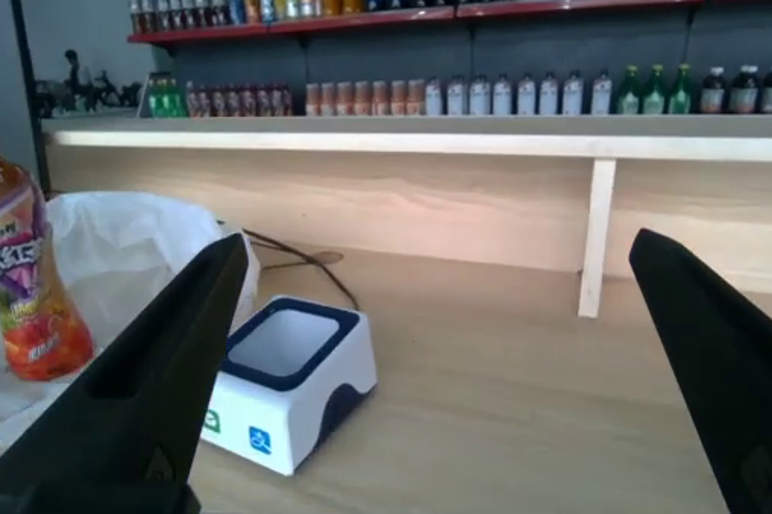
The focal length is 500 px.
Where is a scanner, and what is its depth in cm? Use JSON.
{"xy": [287, 382], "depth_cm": 32.9}
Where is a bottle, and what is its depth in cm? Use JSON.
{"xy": [6, 255], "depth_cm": 41.2}
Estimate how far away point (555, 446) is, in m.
0.349
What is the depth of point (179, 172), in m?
0.791
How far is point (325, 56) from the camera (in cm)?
220.9
